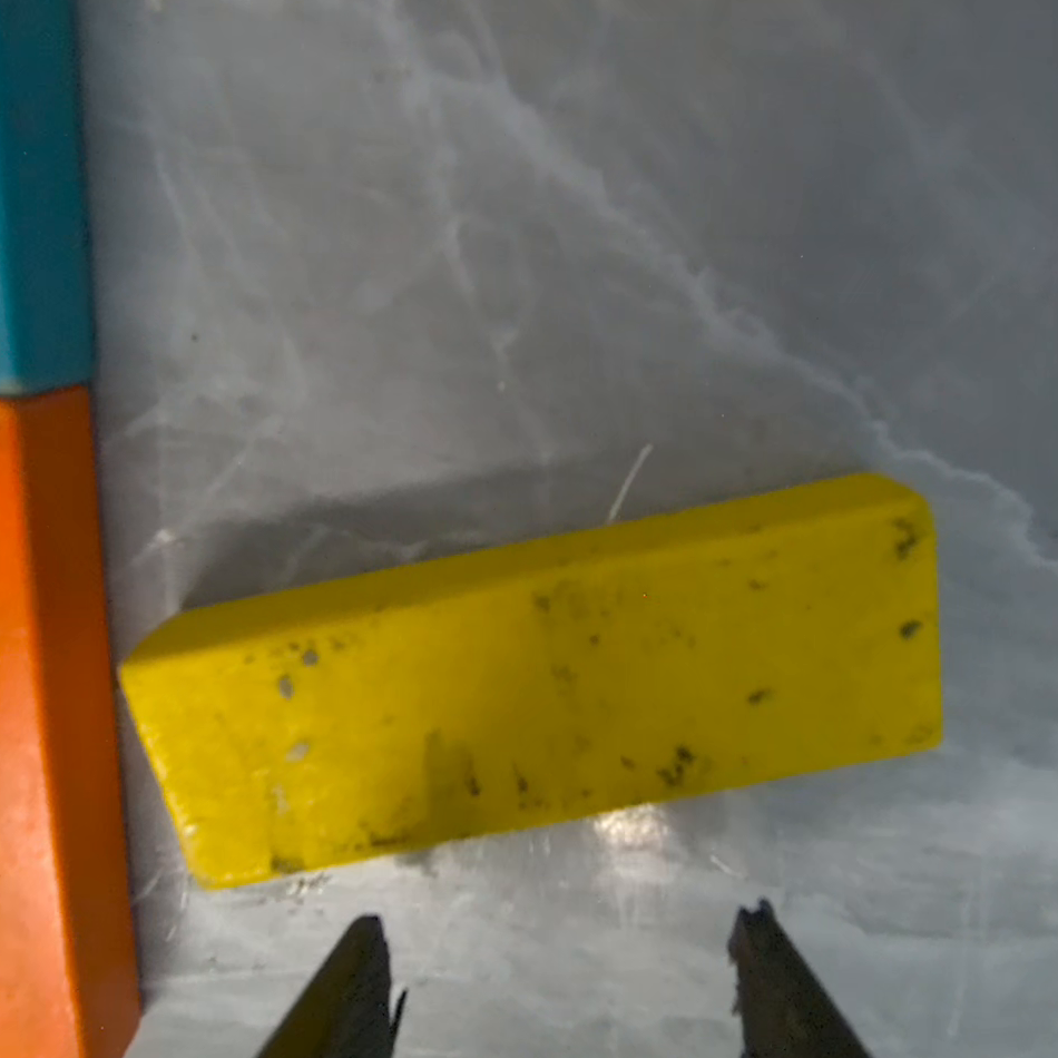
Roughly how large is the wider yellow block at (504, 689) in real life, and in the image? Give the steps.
Real size ≈ 9.0 cm
Edge pixels: (151, 760), (935, 603)
Apparent size = sqrt((935 - 151)^2 + (760 - 603)^2) = 800 px
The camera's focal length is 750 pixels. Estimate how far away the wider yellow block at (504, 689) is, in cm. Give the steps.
Depth = focal length * real size / apparent size = 750 * 9.0 / 800 = 8.4 cm
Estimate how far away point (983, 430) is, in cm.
9.4
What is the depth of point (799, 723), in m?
0.087
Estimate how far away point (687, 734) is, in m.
0.087
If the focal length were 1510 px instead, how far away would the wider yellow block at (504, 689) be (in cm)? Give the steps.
Depth = focal length * real size / apparent size = 1510 * 9.0 / 800 = 17.0 cm
